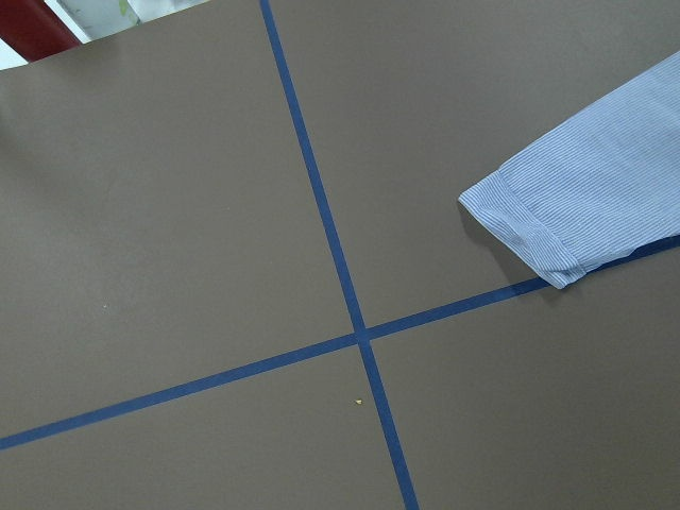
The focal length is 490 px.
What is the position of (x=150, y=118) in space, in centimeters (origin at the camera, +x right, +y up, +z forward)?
(-19.7, 14.4, 51.1)

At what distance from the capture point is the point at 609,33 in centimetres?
46.7

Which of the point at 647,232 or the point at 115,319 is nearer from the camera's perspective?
the point at 647,232

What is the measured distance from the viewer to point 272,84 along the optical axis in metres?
0.50

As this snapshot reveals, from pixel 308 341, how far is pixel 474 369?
139 millimetres

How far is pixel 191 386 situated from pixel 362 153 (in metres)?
0.26

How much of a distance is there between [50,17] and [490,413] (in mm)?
622

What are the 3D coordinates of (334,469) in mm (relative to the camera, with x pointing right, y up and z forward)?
(-5, -168, 393)

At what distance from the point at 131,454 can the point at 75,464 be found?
5.1 cm

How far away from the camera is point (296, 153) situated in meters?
0.48

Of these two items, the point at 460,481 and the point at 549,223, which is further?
the point at 549,223

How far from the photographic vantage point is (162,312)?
45.0 centimetres

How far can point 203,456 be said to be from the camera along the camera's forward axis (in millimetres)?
410

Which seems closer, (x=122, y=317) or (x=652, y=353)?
(x=652, y=353)

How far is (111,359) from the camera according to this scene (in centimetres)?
44.4

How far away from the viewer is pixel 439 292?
42.1 cm

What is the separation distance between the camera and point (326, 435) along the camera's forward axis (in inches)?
15.80

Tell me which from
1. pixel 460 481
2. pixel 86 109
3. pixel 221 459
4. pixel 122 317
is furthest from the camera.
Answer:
pixel 86 109

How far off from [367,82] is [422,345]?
262 millimetres

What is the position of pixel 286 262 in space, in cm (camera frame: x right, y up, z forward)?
(-4.9, -0.5, 44.7)

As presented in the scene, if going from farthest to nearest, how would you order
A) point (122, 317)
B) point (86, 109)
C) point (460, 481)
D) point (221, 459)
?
1. point (86, 109)
2. point (122, 317)
3. point (221, 459)
4. point (460, 481)

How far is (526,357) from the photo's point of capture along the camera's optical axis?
397mm

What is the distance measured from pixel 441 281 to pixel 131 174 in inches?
12.67
